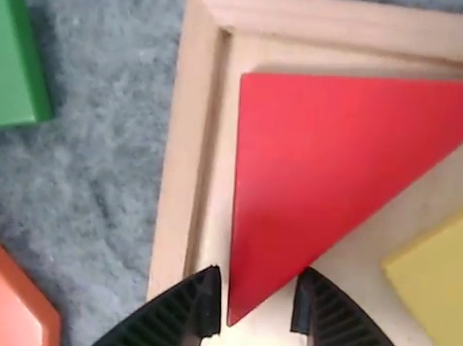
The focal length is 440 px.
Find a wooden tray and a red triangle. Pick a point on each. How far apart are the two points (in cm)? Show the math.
Wooden tray: pixel (239, 30), depth ≈ 11.2 cm
Red triangle: pixel (332, 146), depth ≈ 11.1 cm
Difference in the image plane ≈ 3.8 cm
Depth difference = 11.2 − 11.1 = 0.1 cm
Distance = √(difference in the image plane² + depth difference²) = √(3.8² + 0.1²) = 3.8 cm
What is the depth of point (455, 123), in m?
0.106
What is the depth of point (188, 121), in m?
0.114
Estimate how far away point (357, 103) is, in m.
0.108
